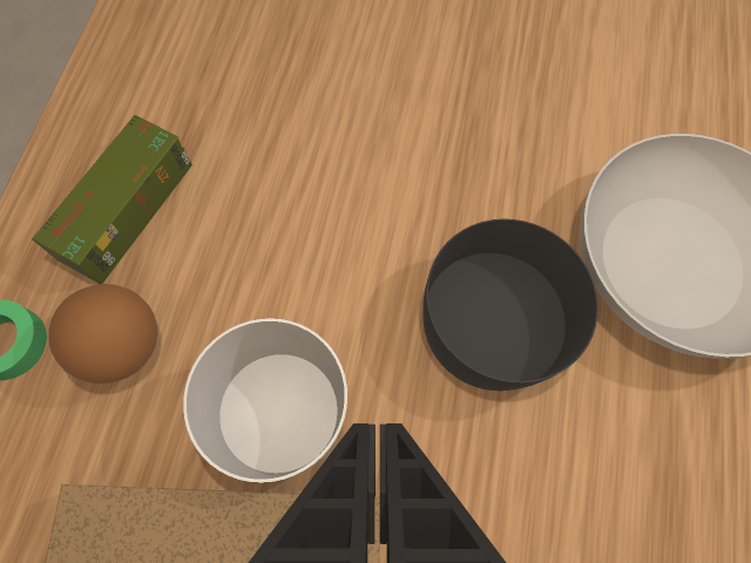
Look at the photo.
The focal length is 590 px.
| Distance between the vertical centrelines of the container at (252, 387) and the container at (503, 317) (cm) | 17.2 cm |
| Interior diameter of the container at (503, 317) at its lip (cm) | 11.3 cm |
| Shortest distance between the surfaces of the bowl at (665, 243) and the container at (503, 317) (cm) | 0.8 cm |
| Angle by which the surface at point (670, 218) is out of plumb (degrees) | 90 degrees |
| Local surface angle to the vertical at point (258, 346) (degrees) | 6 degrees |
